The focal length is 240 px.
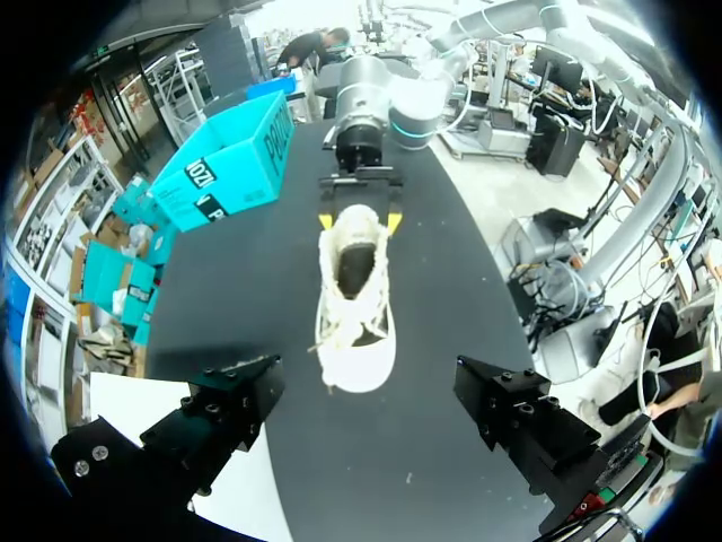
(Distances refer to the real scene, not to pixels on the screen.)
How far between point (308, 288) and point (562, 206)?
82.36 inches

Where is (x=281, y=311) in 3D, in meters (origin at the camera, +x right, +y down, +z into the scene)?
(-0.128, 0.049, 0.336)

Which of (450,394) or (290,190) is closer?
(450,394)

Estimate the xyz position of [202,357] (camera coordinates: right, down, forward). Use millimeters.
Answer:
(-266, 128, 301)

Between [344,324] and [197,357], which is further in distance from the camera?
[197,357]

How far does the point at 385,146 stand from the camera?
0.55m

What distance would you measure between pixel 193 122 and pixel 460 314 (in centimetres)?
378.6

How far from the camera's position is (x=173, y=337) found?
0.32 m

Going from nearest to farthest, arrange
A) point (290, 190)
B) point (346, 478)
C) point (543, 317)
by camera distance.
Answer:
point (346, 478) < point (290, 190) < point (543, 317)

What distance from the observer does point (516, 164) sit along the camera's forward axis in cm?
168.5

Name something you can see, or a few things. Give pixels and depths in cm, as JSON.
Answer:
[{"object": "shoe", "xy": [355, 299], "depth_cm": 24.5}]

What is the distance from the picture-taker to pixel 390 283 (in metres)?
0.35

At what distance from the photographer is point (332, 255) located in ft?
0.90

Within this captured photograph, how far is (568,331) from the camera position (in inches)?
26.75

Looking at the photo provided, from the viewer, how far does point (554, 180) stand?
62.33 inches

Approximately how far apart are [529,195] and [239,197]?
1.91 meters

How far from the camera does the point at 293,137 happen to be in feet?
2.04

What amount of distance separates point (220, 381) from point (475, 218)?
4.984ft
